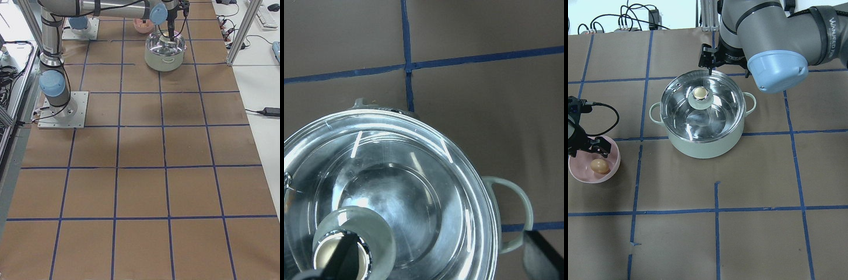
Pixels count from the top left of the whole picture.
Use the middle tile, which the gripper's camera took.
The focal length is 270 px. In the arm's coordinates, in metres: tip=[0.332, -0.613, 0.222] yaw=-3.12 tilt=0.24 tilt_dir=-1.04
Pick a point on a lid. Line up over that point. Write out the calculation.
Lid: pixel (412, 169)
Where the gripper would land: (445, 204)
Error right in the image ≈ -0.040 m
Error up in the image ≈ 0.043 m
Image right, in the arm's axes = (cos(yaw), sin(yaw)) = (cos(-3.12), sin(-3.12)) = (-1.000, -0.022)
Image up, in the arm's axes = (-sin(yaw), cos(yaw)) = (0.022, -1.000)
Move = error right · image right + error up · image up = -0.040 · (-1.000, -0.022) + 0.043 · (0.022, -1.000) = (0.041, -0.042) m
Goal = tip + move = (0.332, -0.613) + (0.041, -0.042) = (0.373, -0.655) m
Distance to move = √(0.041² + (-0.042)²) = 0.059 m
Lined up before moving (within 0.02 m)? 0.059 ≥ 0.02, so no
